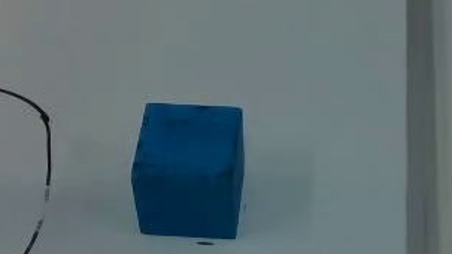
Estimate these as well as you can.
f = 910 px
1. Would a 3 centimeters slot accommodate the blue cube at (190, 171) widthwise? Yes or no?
No.
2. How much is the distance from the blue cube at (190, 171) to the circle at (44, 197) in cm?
10.1 centimeters.
